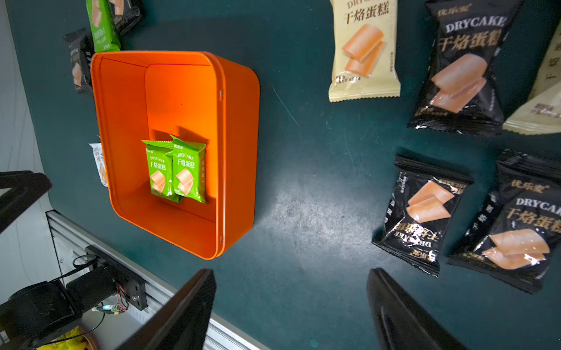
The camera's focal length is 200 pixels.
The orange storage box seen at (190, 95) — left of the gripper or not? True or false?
true
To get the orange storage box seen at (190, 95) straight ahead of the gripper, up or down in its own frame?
up
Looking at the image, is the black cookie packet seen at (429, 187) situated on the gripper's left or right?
right
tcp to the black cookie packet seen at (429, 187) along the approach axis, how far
3 inches
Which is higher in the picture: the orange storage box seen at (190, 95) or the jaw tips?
the orange storage box seen at (190, 95)
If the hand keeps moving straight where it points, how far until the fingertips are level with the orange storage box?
8 inches
